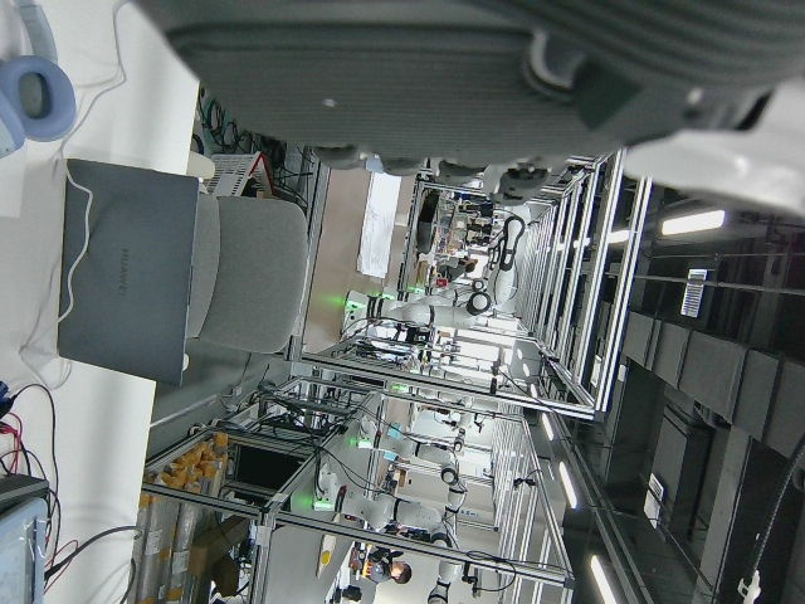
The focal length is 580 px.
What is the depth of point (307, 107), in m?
0.104
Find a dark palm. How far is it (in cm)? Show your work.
Pixel: (440, 64)
Edge pixels: (201, 83), (780, 83)
Apparent size = 780 - 201 = 579 px
Actual size: about 8.9 cm
Depth = focal length * actual size / apparent size = 580 * 8.9 / 579 = 8.9 cm
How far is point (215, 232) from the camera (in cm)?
124.4
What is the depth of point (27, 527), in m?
0.774
